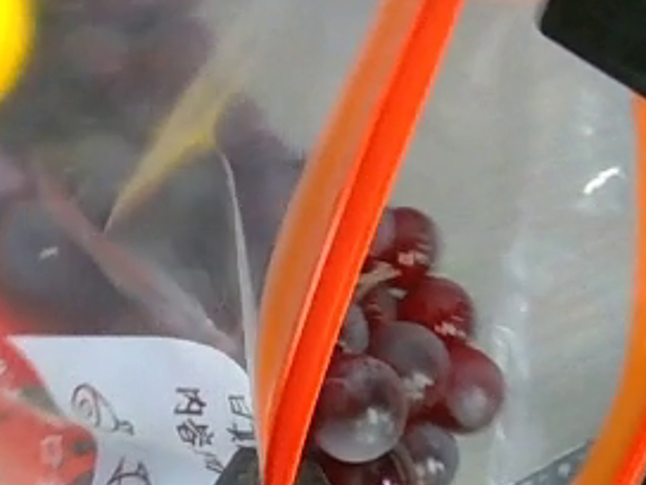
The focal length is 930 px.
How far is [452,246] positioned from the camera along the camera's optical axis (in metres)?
0.48

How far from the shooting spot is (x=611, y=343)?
1.841 feet

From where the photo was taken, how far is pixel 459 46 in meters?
0.47

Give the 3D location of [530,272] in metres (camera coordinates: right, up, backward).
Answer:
(0.113, -0.017, -0.515)

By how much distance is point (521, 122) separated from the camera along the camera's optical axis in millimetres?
502

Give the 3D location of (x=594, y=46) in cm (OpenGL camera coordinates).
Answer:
(4.0, 2.8, -14.4)

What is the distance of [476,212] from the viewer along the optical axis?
487 mm

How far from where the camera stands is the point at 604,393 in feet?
1.84

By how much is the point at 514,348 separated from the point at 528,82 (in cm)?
14.0

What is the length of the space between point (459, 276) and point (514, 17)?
0.430ft

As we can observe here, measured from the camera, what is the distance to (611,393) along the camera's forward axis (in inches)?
22.21

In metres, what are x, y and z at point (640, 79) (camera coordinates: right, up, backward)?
(0.047, 0.024, -0.143)

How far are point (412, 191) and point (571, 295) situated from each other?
0.14 m

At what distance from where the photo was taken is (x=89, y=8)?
344 mm

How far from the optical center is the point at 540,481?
53.1cm
